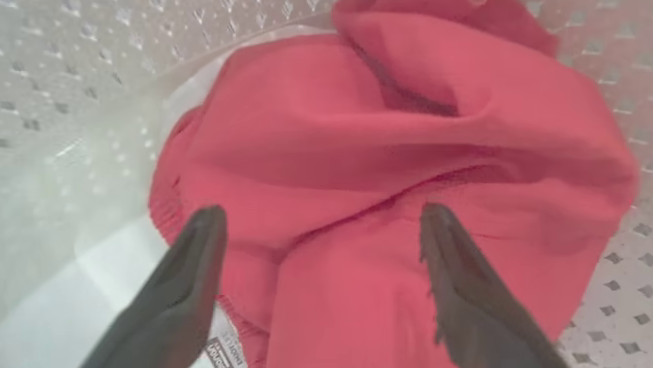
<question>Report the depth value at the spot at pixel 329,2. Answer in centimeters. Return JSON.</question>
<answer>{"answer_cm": 19.4}</answer>
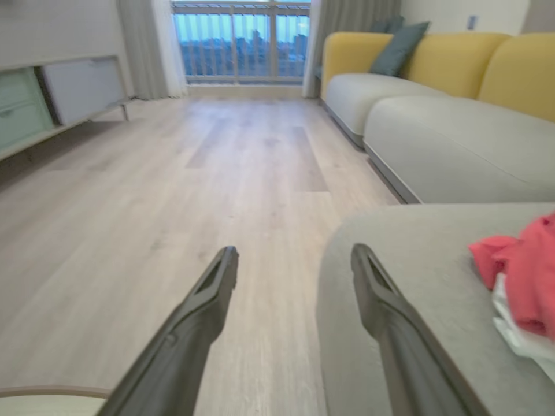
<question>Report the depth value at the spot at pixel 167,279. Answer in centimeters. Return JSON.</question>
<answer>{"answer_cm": 87.1}</answer>
